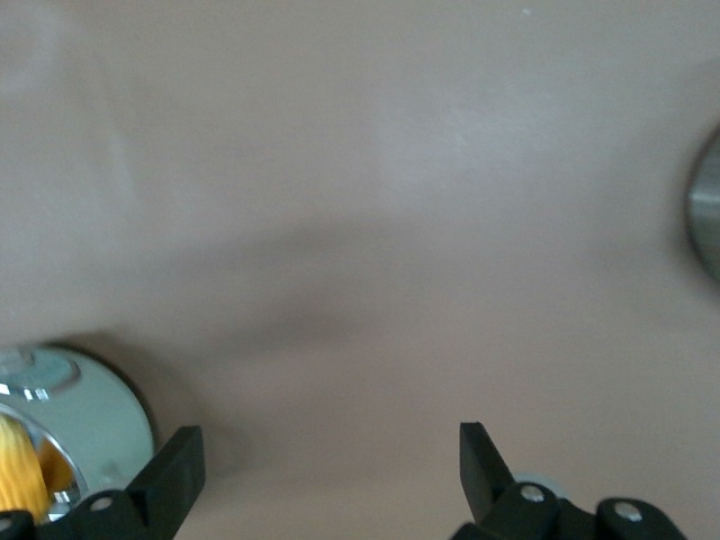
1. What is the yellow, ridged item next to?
It is next to a smaller orange-brown item.
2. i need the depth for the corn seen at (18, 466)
Somewhere near 18 in.
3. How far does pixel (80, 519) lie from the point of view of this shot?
It's 4 in away.
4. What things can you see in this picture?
There are two black gripper fingers, a pale green rounded object, a yellow ridged item that looks like corn, an orange-brown item, and a grey metallic round object, all against a pale surface.
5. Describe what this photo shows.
A plain, pale surface with soft shadows and reflections fills most of the view. A rounded pale green object with something yellow in it sits at the lower left, and part of a grey metallic round object shows at the right edge. Two black gripper fingers reach in from the bottom.
